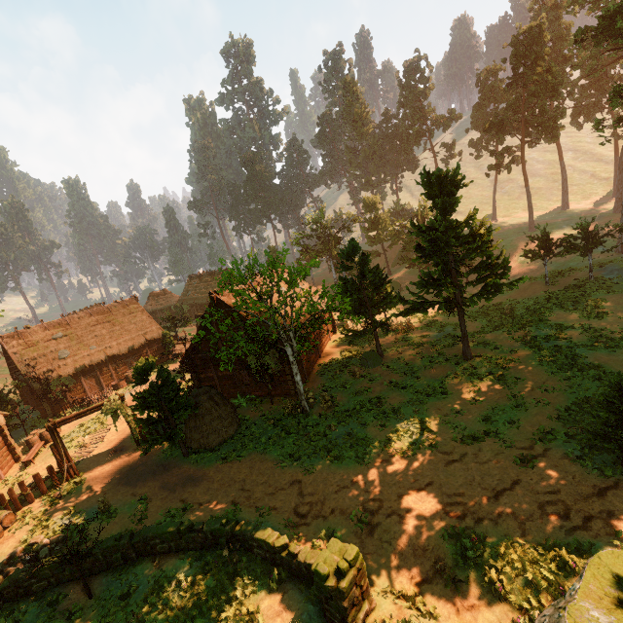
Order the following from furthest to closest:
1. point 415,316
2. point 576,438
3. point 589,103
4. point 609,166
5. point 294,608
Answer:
point 609,166 → point 589,103 → point 415,316 → point 576,438 → point 294,608

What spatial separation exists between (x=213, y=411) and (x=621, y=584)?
56.2ft

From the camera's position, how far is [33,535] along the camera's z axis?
14273mm

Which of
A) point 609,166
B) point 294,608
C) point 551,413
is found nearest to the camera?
point 294,608

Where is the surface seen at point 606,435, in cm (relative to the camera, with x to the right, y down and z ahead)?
(1054, 443, 1112)

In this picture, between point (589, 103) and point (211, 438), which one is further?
point (589, 103)

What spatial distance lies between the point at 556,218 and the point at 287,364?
47265 mm

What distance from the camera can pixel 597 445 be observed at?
11.9 metres

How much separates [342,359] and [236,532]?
15.2 metres

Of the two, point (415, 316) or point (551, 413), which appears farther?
point (415, 316)

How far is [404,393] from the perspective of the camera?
18.4 m

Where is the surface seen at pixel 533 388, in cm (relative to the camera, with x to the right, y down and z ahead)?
(1115, 388, 1561)

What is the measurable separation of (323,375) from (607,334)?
17.5 meters

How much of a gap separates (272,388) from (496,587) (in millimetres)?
15515

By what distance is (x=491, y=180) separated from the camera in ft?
237

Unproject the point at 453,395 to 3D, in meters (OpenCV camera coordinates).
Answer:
(7.72, 4.59, 16.97)

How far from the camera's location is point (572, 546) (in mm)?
8875

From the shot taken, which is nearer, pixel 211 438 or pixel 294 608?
pixel 294 608

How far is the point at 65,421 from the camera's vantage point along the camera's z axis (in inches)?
690

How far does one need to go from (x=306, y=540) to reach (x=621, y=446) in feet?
36.7

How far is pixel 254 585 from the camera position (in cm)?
1020

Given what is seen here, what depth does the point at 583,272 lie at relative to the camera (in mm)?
28672

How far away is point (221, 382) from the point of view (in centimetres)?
2292
